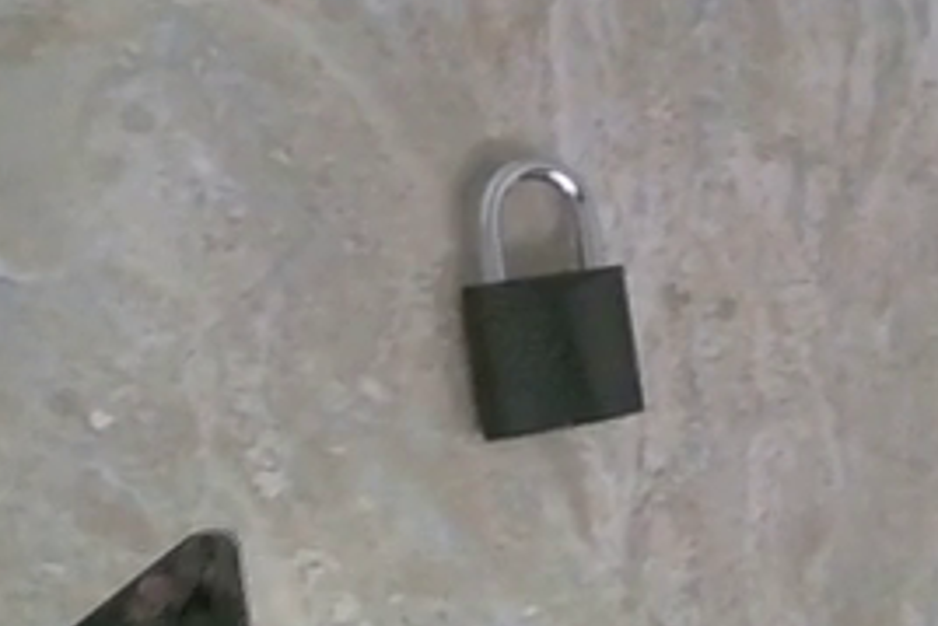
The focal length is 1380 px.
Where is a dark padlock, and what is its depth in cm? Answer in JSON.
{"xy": [547, 337], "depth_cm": 24.9}
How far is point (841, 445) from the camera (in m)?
0.30
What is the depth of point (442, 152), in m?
0.26
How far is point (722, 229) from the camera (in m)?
0.29
